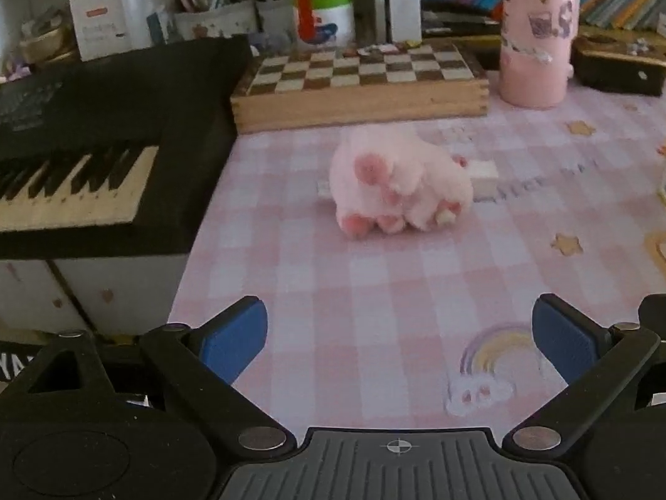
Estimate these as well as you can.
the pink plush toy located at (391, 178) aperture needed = 10.1 centimetres
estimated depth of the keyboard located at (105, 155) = 44.4 centimetres
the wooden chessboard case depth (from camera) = 49.1 centimetres
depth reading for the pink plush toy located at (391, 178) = 32.0 centimetres
